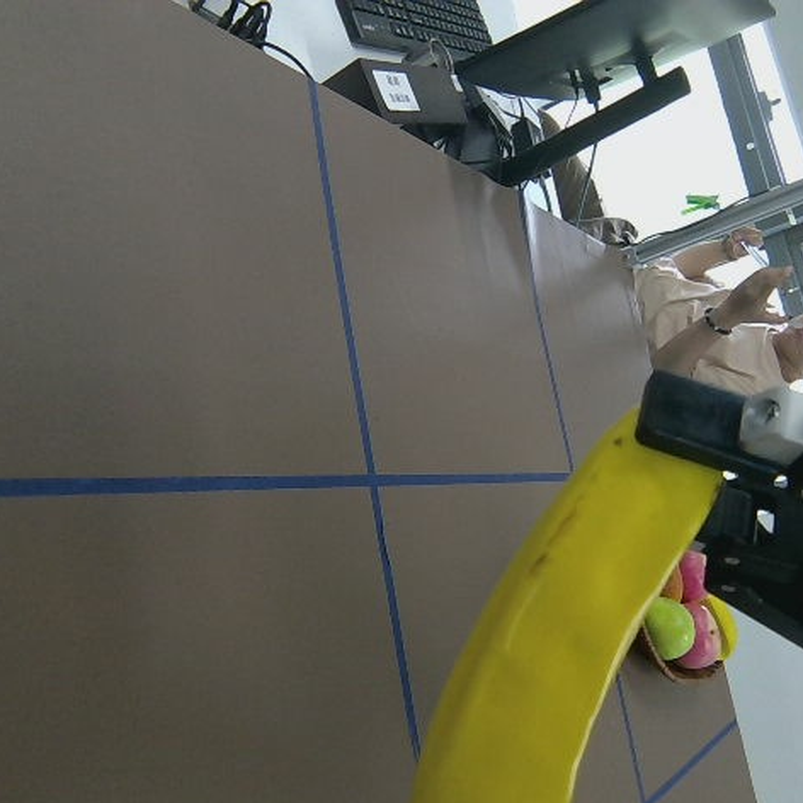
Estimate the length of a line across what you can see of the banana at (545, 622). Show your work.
Real span ≈ 3.6 cm
Edge pixels: (491, 597), (622, 659)
Span in pixels = sqrt((622 - 491)^2 + (659 - 597)^2) = 145 px
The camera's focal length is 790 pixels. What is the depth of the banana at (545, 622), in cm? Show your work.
Depth = focal length * real span / span in pixels = 790 * 3.6 / 145 = 19.6 cm
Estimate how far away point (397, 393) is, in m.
0.747
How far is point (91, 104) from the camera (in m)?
0.547
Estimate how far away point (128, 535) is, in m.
0.486
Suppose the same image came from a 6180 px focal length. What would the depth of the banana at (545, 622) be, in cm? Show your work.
Depth = focal length * real span / span in pixels = 6180 * 3.6 / 145 = 153.4 cm
